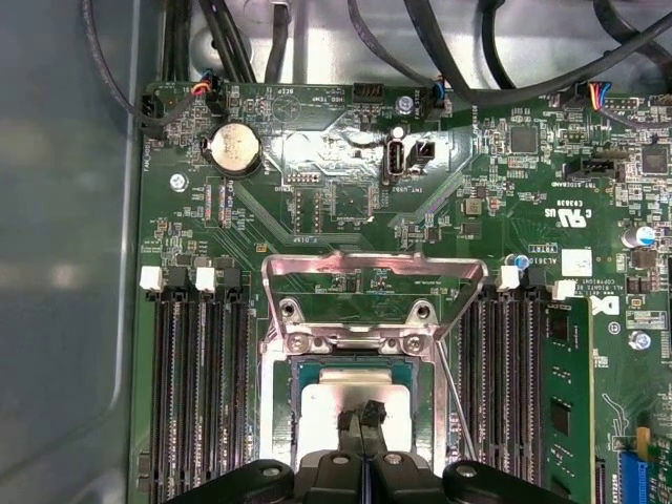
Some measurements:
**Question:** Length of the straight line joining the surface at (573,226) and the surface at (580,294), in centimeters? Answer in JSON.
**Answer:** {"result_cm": 2.9}

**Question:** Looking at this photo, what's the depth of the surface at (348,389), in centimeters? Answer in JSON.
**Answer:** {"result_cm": 16.3}

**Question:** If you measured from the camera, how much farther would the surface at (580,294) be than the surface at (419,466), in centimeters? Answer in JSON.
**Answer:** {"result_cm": 7.3}

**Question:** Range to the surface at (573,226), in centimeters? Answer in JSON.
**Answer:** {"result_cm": 17.7}

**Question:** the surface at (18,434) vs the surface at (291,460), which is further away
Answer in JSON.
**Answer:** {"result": "surface at (291,460)"}

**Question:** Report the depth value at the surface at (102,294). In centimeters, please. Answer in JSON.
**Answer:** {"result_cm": 15.0}

